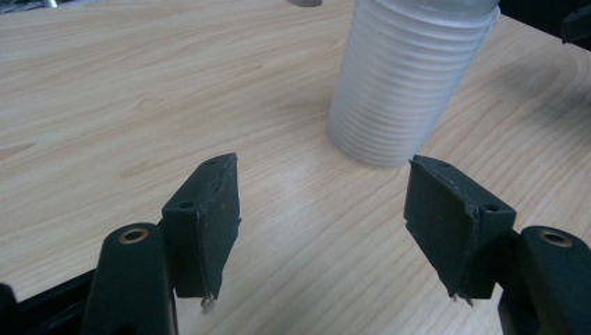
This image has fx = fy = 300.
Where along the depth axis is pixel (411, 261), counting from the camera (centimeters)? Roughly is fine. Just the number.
16
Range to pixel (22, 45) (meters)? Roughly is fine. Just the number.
0.26
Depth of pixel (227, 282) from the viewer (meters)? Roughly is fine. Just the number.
0.14
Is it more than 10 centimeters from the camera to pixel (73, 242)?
Yes
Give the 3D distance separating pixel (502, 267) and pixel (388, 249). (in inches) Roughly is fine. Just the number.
4
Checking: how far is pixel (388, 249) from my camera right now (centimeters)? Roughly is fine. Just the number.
16
